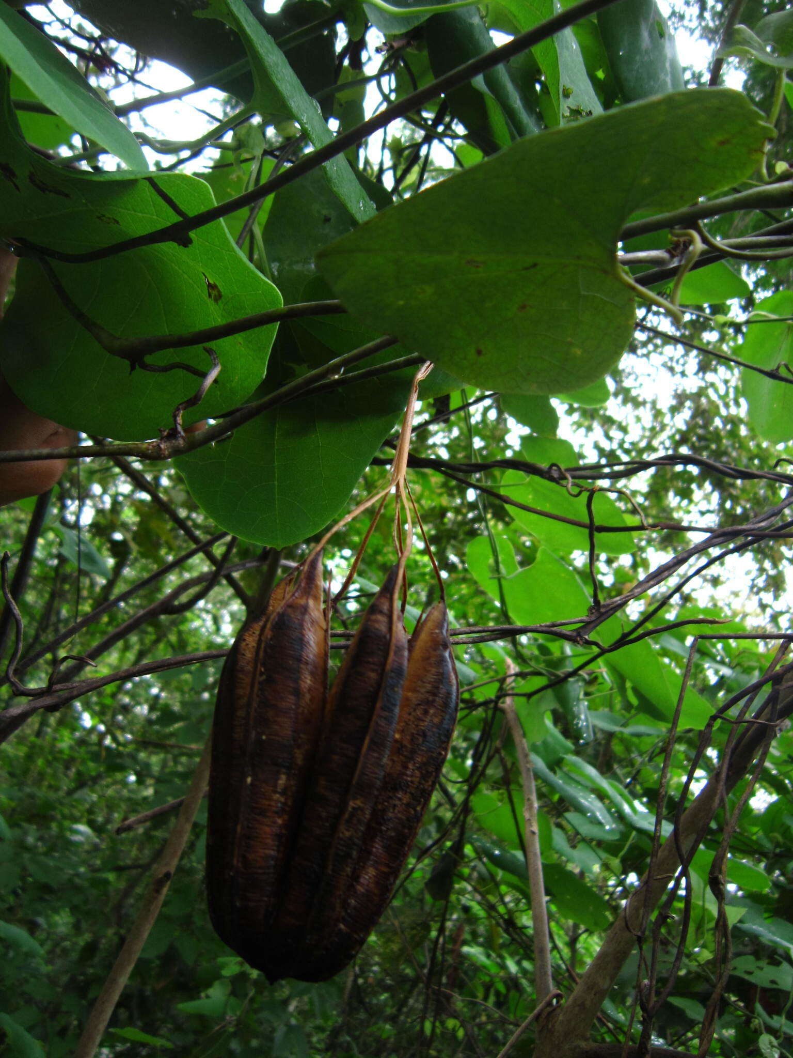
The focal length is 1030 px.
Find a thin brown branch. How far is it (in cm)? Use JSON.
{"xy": [532, 844], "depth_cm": 46.3}
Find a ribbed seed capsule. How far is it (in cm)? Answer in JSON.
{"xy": [263, 762], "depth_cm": 22.3}
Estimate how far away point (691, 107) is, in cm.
19.1
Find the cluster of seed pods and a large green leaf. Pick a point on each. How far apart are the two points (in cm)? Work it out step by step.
Cluster of seed pods: at (320, 775), depth: about 22.2 cm
Large green leaf: at (539, 241), depth: about 20.7 cm
Difference across the image: about 12.0 cm
Depth difference = 22.2 - 20.7 = 1.5 cm
Distance = sqrt(difference across the image^2 + depth difference^2) = sqrt(12.0^2 + 1.5^2) = 12.1 cm
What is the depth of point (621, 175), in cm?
19.9
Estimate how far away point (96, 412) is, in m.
0.33
